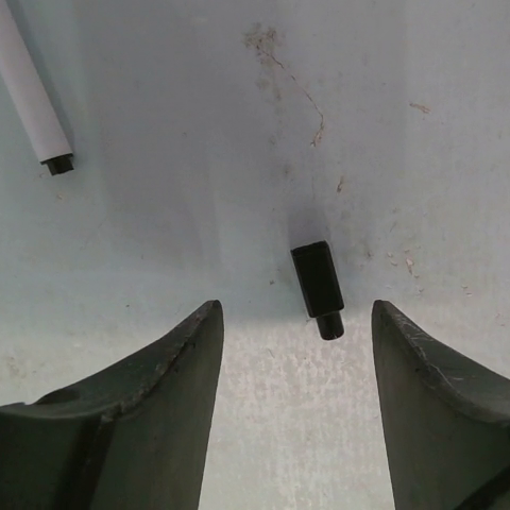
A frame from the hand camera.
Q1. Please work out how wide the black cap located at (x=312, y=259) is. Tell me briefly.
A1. I'd say 1.3 cm.

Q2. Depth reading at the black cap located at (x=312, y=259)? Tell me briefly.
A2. Approximately 15.7 cm.

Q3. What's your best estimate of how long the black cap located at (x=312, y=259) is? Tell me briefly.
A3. 3.5 cm.

